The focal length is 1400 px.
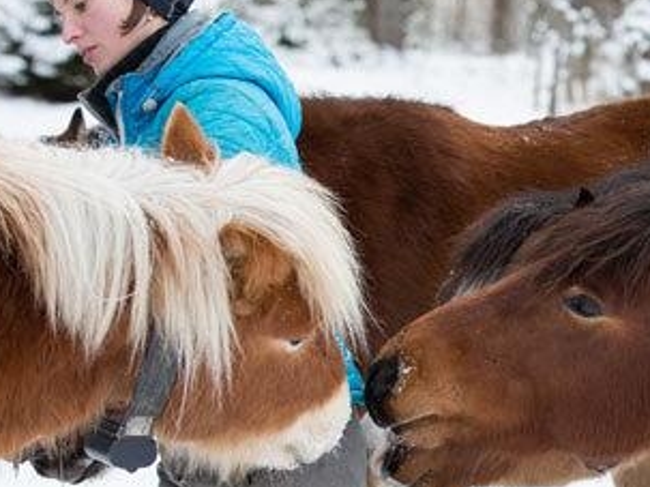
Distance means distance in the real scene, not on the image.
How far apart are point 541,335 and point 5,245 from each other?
1.06 metres

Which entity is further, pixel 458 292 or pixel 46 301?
pixel 458 292

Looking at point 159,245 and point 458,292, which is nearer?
point 159,245

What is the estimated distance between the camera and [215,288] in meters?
2.74

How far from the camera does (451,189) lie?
4.03m

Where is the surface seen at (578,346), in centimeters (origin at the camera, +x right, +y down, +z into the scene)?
(51, 21, 278)

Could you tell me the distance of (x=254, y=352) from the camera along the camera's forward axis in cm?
287

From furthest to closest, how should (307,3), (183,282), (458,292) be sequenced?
(307,3)
(458,292)
(183,282)

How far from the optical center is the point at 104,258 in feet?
8.80

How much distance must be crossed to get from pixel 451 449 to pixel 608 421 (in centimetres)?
33

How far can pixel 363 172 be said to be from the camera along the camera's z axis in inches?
156

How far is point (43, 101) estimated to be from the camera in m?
14.5

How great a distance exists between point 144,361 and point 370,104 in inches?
60.1

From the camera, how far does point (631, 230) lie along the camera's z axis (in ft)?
9.19

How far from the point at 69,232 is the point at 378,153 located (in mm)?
1474

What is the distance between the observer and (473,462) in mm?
2897

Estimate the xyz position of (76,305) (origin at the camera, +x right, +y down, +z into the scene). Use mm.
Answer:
(-469, 119, 2702)

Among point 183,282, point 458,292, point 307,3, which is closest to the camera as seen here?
point 183,282

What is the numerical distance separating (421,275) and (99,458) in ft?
4.08

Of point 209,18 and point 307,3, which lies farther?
point 307,3

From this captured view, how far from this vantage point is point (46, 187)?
108 inches

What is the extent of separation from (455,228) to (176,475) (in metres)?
1.24

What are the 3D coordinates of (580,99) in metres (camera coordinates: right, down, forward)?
(3.27, -1.85, 17.80)
